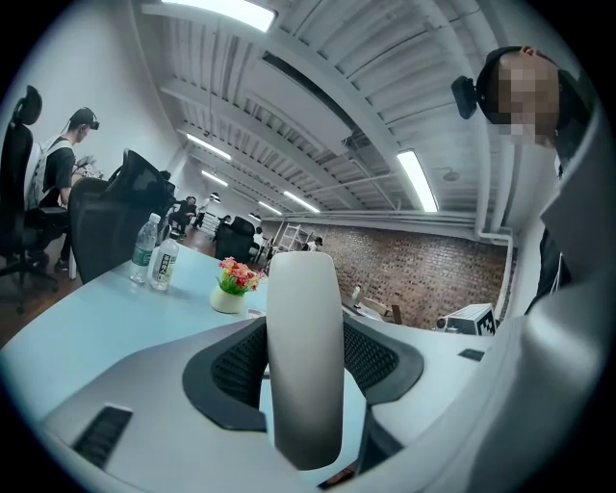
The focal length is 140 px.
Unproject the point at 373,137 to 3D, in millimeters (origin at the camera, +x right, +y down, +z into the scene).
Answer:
(798, -1315, 1418)

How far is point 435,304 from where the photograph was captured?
1.97 m

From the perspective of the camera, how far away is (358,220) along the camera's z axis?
3.84 metres

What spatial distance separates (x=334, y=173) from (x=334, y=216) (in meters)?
1.53

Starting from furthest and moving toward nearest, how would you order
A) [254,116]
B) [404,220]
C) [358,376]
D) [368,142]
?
[404,220] > [254,116] > [368,142] > [358,376]

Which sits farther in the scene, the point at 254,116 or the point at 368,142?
the point at 254,116

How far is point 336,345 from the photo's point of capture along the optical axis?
3.27 inches

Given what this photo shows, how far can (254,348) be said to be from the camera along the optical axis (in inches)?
2.92

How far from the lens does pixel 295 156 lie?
2670 mm

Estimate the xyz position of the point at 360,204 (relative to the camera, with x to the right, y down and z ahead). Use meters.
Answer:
(1.469, -1.159, 3.828)

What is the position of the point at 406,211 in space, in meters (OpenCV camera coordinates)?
(1.929, -0.680, 2.475)

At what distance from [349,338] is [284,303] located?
0.157ft

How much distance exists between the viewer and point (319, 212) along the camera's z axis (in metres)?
4.54

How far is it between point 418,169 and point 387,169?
3.264ft

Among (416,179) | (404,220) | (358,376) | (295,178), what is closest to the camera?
(358,376)

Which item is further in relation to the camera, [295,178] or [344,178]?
[295,178]

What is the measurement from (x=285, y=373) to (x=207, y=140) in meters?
4.30

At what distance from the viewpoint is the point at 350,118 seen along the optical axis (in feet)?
4.88

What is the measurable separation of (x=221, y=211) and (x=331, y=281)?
18.339 ft

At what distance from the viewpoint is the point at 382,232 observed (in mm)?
3336

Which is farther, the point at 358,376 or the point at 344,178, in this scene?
the point at 344,178

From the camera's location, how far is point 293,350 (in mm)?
78

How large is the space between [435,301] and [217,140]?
20.250 ft
